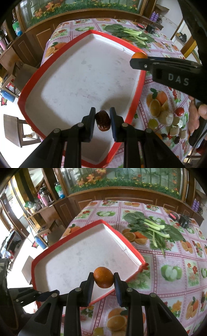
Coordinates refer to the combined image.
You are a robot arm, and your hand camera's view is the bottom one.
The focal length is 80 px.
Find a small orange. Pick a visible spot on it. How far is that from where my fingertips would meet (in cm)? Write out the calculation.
Where the fingertips would meet: pixel (103, 276), depth ≈ 12.9 cm
Small orange: pixel (103, 277), depth ≈ 10.4 cm
Forward = object depth − fingertip depth = 10.4 − 12.9 = -2.5 cm
Right of the fingertips ≈ 0.0 cm
Down from the fingertips ≈ -0.5 cm
Straight-line distance = √(forward² + right² + down²) = √((-2.5)² + 0.0² + (-0.5)²) = 2.5 cm
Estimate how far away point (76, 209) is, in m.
1.09
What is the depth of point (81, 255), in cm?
21.9
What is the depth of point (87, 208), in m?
0.38
